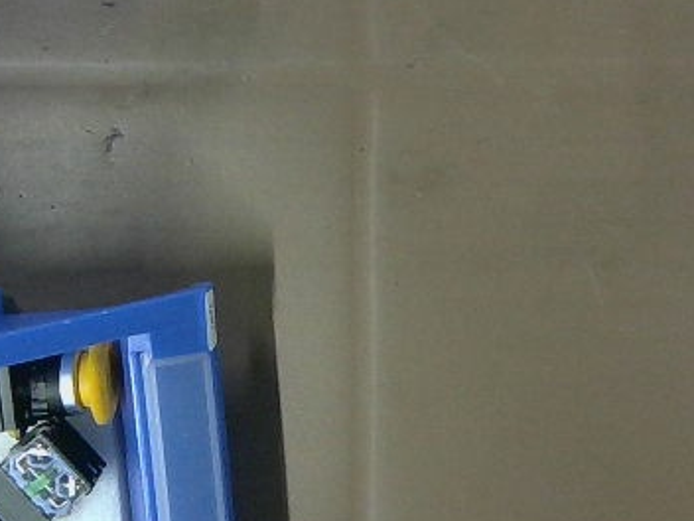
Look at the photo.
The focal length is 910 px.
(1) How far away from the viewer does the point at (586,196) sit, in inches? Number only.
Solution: 17.1
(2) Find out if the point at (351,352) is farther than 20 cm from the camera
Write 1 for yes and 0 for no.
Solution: 1
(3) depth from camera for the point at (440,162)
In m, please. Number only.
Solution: 0.430
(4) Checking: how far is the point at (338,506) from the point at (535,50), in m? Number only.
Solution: 0.241
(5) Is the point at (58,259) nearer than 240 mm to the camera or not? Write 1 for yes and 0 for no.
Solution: 0
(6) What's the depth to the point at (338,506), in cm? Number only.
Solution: 45.6
